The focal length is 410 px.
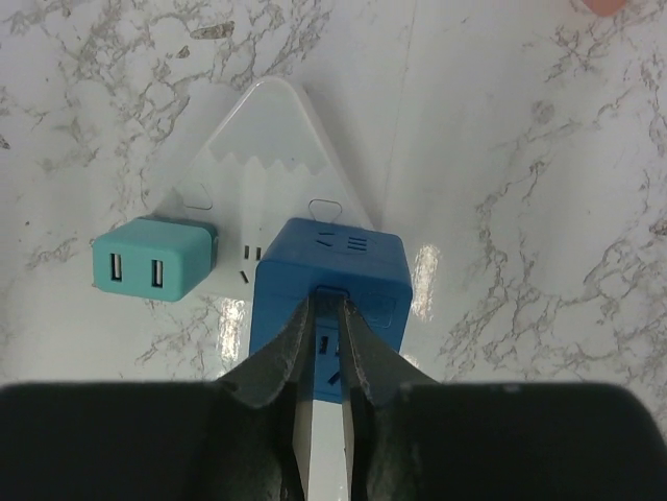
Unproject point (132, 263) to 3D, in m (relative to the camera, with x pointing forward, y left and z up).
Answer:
(0.169, 0.083, -0.005)

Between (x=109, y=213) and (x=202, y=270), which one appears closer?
(x=202, y=270)

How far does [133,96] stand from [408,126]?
163 millimetres

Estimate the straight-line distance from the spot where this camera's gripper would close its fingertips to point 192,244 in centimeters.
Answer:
7.0

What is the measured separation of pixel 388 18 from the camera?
0.747 feet

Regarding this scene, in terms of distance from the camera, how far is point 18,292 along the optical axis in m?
0.26

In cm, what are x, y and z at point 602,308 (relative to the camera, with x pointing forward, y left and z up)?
(23.9, -16.1, -3.4)

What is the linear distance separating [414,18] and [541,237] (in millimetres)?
145

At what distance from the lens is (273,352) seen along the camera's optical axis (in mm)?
95

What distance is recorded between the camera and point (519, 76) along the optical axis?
22.7 centimetres

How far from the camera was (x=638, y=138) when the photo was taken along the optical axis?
228 mm

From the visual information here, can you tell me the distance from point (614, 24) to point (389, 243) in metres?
0.18

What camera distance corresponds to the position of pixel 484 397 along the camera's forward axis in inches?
1.30

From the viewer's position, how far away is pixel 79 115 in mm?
244

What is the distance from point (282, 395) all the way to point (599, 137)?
0.24m

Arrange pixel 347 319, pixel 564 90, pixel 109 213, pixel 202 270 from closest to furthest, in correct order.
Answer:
pixel 347 319, pixel 202 270, pixel 564 90, pixel 109 213

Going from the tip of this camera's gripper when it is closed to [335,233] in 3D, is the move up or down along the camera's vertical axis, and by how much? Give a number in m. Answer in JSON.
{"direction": "up", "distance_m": 0.029}

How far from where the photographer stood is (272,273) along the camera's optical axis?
0.15 m

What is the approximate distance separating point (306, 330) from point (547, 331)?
189 millimetres

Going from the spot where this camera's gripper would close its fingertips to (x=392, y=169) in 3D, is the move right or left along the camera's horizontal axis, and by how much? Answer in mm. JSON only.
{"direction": "right", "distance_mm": 37}

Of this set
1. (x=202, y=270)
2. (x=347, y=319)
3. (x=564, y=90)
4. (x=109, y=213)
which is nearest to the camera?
(x=347, y=319)

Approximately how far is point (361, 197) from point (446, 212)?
0.166 feet

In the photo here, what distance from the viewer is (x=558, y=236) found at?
0.24 m

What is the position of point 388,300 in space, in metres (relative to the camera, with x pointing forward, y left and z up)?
(0.149, -0.021, -0.018)

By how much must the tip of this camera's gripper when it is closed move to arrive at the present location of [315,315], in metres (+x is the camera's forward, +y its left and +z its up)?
(0.000, 0.004, -0.003)

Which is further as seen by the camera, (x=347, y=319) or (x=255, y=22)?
(x=255, y=22)

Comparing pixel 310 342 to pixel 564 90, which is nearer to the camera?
pixel 310 342
